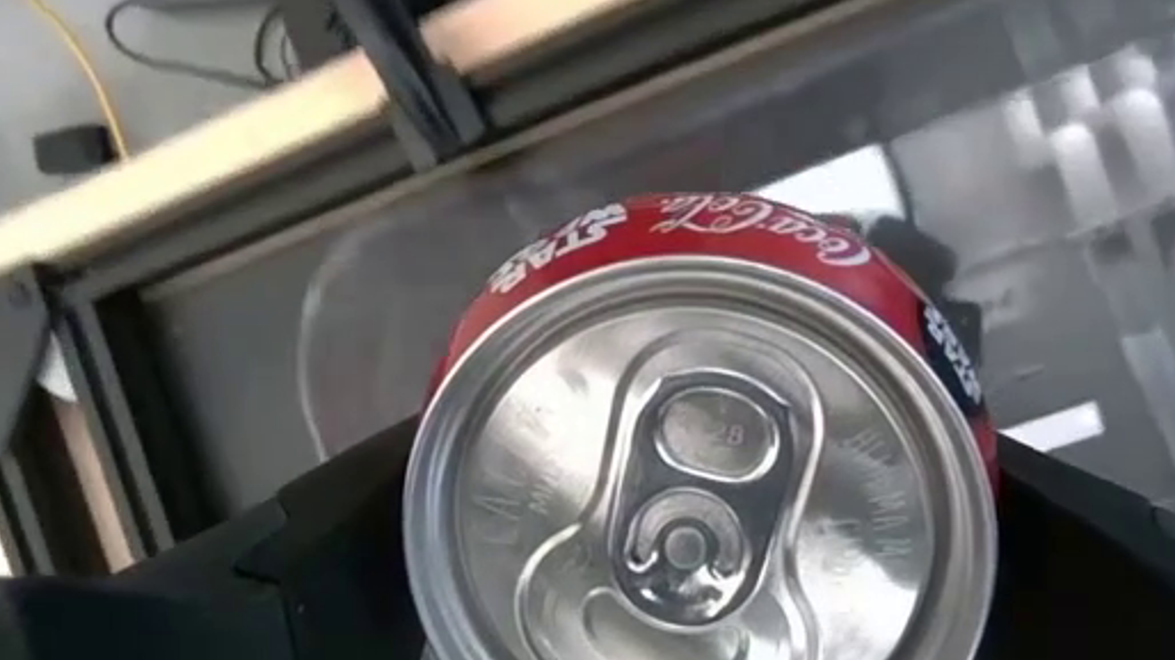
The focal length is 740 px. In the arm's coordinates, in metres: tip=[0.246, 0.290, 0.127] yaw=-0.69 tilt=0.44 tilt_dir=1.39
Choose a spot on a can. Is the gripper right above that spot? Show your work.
Can: pixel (700, 546)
Spot straight below the gripper: (688, 446)
Offset right in the image: about 0.005 m
Offset up in the image: about -0.006 m
Image right, in the arm's axes = (cos(yaw), sin(yaw)) = (cos(-0.69), sin(-0.69)) = (0.771, -0.637)
Image up, in the arm's axes = (-sin(yaw), cos(yaw)) = (0.637, 0.771)
Move = offset right * image right + offset up * image up = 0.005 * (0.771, -0.637) + (-0.006) * (0.637, 0.771) = (0.000, -0.008) m
Target = tip + move = (0.246, 0.290) + (0.000, -0.008) = (0.246, 0.282) m
Distance to move = sqrt(0.000^2 + (-0.008)^2) = 0.008 m
Lined up (within 0.02 m)? 0.008 < 0.02, so yes
